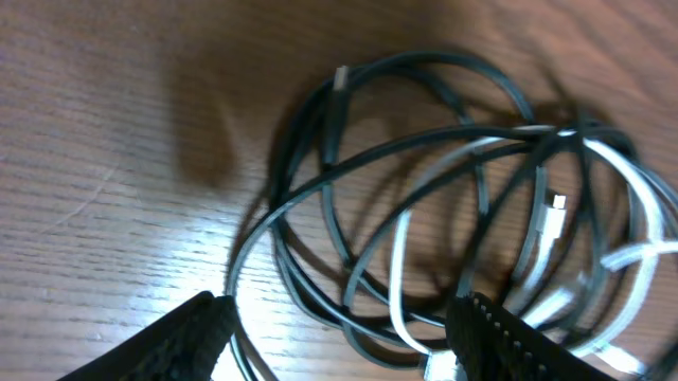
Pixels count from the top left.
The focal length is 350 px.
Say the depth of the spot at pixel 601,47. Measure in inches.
The spot at pixel 601,47 sits about 6.1 in away.
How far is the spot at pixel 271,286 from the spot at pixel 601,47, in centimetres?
Around 18.2 cm.
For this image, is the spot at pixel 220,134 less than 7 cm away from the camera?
No
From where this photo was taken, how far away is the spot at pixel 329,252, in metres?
Close to 0.145 m.
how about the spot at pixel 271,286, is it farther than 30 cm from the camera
No
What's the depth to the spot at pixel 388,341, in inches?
6.4 in, roughly.
